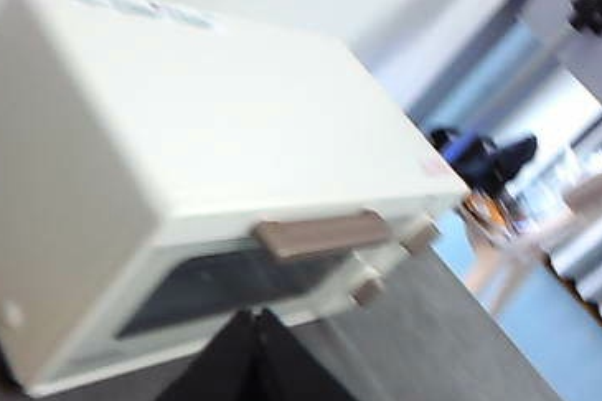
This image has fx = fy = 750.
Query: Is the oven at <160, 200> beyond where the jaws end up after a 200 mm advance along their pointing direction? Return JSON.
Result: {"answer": true}
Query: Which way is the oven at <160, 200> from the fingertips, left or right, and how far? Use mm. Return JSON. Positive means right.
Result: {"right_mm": -49}
